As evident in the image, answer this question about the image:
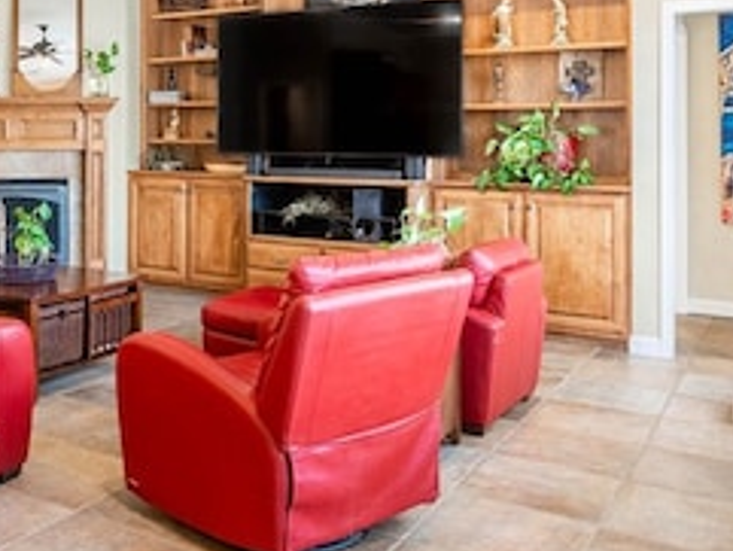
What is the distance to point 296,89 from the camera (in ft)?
21.0

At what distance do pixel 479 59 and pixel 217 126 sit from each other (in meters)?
1.90

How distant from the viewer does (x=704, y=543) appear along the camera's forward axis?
3.41m

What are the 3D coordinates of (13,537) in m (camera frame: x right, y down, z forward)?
(-1.13, 0.84, 2.93)

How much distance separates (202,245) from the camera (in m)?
7.13

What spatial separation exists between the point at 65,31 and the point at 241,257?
227cm

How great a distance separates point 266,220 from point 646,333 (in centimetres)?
249

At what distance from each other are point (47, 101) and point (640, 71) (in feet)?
13.4

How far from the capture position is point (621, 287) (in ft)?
19.4

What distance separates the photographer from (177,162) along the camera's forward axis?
292 inches

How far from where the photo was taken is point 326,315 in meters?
2.62

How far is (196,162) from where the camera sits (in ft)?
24.5

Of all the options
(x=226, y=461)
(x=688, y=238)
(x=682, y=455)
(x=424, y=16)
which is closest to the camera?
(x=226, y=461)

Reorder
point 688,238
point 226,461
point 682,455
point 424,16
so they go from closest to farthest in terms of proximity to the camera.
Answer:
point 226,461, point 682,455, point 424,16, point 688,238

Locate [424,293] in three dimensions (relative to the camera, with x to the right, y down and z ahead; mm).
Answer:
(150, 43, 2900)

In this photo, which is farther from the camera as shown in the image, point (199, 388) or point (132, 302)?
point (132, 302)

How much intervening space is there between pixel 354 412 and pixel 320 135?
12.4 feet

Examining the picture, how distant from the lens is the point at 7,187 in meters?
6.86

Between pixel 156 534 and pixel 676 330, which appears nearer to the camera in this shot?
pixel 156 534

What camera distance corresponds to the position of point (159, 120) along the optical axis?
24.4 ft

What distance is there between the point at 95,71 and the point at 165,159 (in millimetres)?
946

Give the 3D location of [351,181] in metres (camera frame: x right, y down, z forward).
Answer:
(-0.12, -0.64, 6.34)
